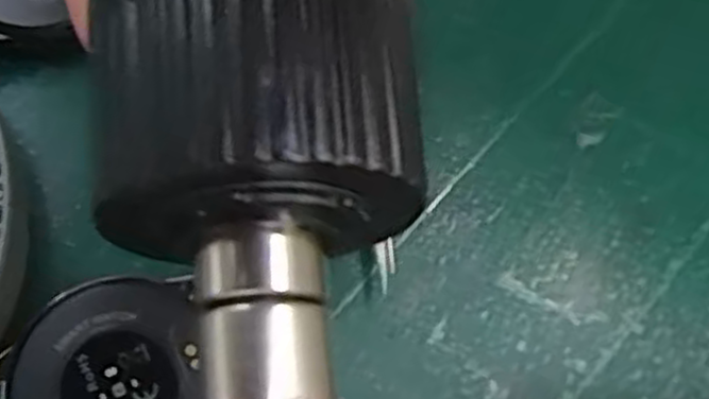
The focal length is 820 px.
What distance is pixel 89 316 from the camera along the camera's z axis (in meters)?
0.150

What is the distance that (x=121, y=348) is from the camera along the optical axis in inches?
5.83

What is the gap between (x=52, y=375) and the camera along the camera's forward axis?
0.144m

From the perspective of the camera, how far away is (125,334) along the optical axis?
14.9 cm

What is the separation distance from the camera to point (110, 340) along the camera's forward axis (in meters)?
0.148

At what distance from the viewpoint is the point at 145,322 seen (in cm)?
15.1

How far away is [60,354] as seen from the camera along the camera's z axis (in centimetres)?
14.5
